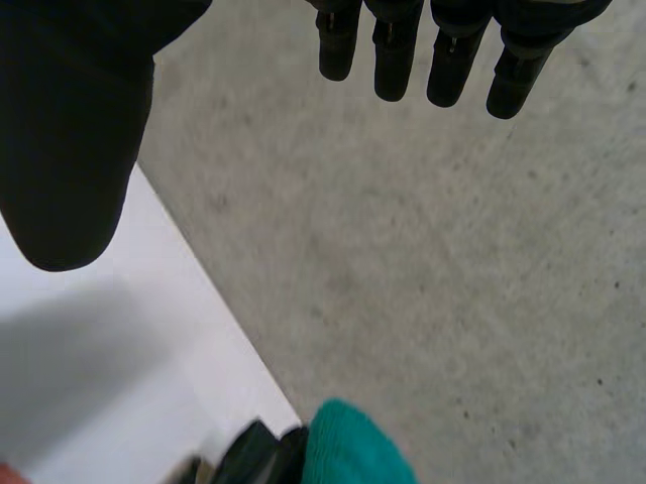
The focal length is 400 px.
| depth reading for point (404, 372) | 55.5 cm |
| closer one (point (471, 312), point (123, 387)) | Point (123, 387) |
| measured depth of point (319, 367) | 56.9 cm |
| depth reading for point (575, 441) | 53.8 cm |
